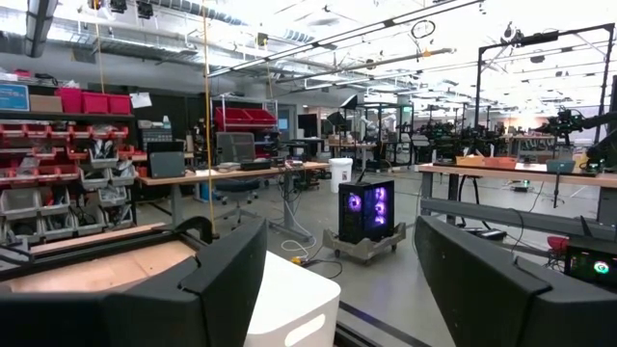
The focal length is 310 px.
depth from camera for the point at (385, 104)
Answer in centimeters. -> 502.2 centimeters
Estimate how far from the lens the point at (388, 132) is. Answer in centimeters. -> 498.4 centimeters
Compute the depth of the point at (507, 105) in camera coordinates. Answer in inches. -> 172.7 inches
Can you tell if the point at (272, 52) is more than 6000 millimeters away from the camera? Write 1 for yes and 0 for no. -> 0
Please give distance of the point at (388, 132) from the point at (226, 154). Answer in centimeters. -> 311.1 centimeters
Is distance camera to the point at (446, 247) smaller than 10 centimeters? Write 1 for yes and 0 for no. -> 1
